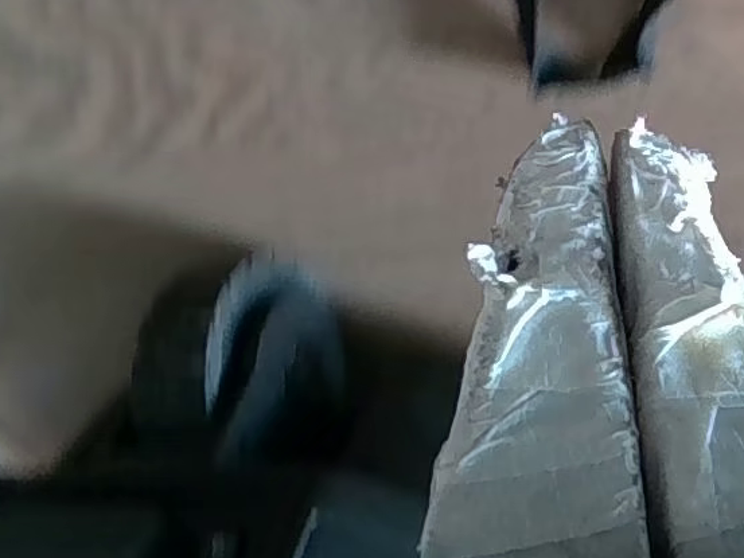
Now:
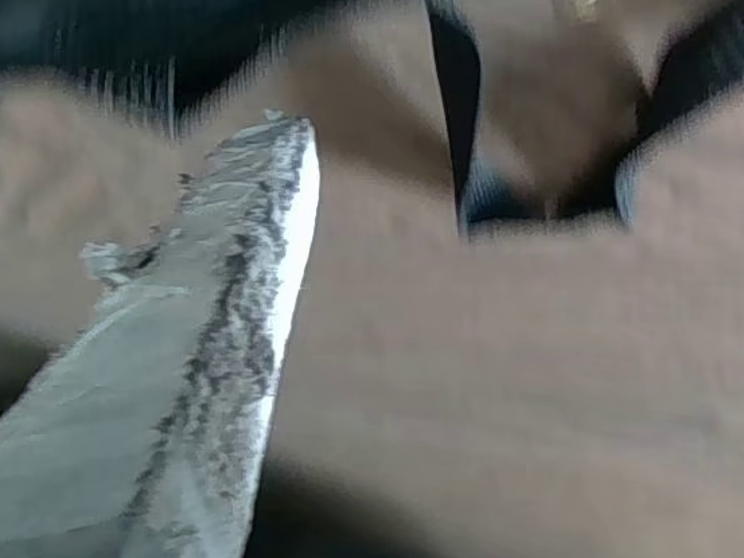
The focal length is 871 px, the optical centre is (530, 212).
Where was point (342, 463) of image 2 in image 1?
[459, 315]
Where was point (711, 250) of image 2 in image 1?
[717, 92]
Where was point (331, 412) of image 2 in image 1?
[448, 269]
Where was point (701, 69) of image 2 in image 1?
out of view
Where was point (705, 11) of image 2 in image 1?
out of view
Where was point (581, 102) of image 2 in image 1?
out of view
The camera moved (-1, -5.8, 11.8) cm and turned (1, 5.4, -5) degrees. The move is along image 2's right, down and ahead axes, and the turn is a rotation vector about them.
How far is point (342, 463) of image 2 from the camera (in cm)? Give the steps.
Same point in image 1: (459, 315)
Lens distortion: small
Without the rotation = (459, 315) rotated by (-1, -5.4, 5) degrees = (366, 322)
Disparity in y = 322 − 463 = -141 px
Pixels from centre = 322 − 212 = 110 px
Depth = (focal length × move down − pixels from centre × move ahead) / disparity = (871 × (-5.8) − 110 × 11.8) / (-141) = (-5051.8 − 1298) / (-141) = -6349.8 / (-141) = 45.0 cm
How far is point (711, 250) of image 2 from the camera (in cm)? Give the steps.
Same point in image 1: (717, 92)
Lens distortion: small
Without the rotation = (717, 92) rotated by (-1, -5.4, 5) degrees = (641, 122)
Disparity in y = 122 − 250 = -128 px
Pixels from centre = 122 − 212 = -90 px
Depth = (focal length × move down − pixels from centre × move ahead) / disparity = (871 × (-5.8) − (-90) × 11.8) / (-128) = (-5051.8 − (-1062)) / (-128) = -3989.8 / (-128) = 31.2 cm
